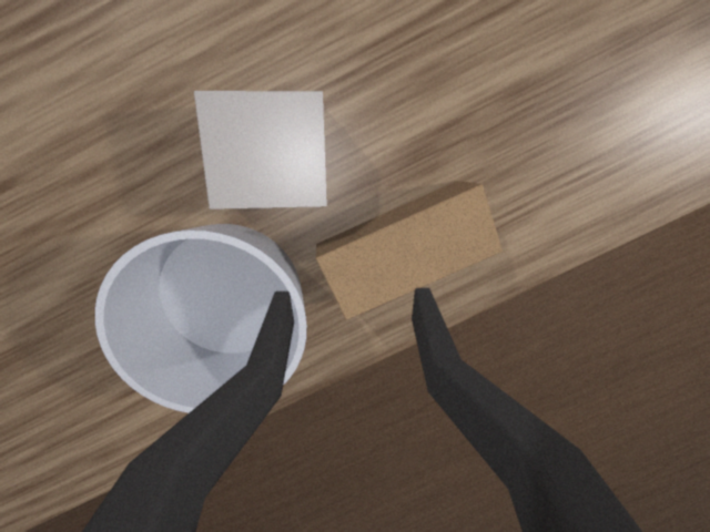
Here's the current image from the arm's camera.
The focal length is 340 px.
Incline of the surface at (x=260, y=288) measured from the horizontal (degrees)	0 degrees
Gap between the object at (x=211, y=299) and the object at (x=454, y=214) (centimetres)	1.9 centimetres
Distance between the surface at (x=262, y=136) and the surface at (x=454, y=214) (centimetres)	13.2 centimetres
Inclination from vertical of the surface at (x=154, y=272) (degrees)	6 degrees
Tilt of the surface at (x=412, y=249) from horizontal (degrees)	0 degrees
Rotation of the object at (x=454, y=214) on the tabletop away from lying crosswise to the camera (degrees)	23 degrees
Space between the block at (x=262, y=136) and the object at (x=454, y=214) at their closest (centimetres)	2.9 centimetres
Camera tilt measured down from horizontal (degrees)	72 degrees
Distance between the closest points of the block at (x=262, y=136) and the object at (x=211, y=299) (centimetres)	1.2 centimetres
